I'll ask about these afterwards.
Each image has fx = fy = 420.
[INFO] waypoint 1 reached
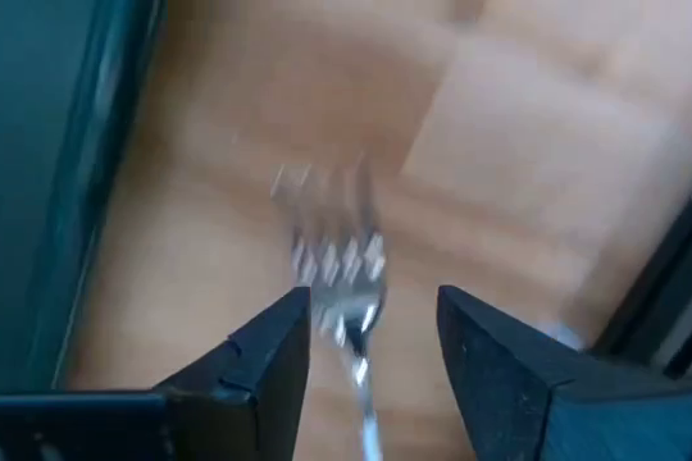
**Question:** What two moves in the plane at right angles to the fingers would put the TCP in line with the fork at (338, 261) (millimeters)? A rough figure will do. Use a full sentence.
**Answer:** In the wrist camera view, aligning the jaws with the fork at (338, 261) takes a move of 11 millimeters left and 3 millimeters up.

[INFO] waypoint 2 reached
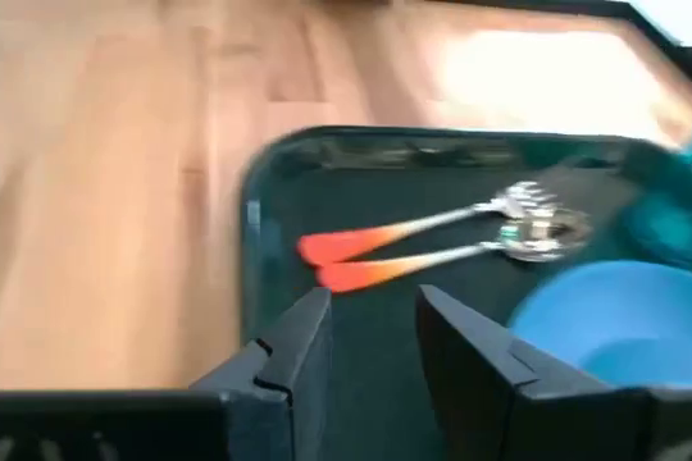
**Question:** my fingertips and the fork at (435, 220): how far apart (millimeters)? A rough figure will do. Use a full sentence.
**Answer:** From the fingertips, the distance to the fork at (435, 220) comes to 169 millimeters.

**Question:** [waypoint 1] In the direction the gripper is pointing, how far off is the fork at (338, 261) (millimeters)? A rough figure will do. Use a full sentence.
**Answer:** The along-axis distance from the fingertips to the fork at (338, 261) works out to 18 millimeters.

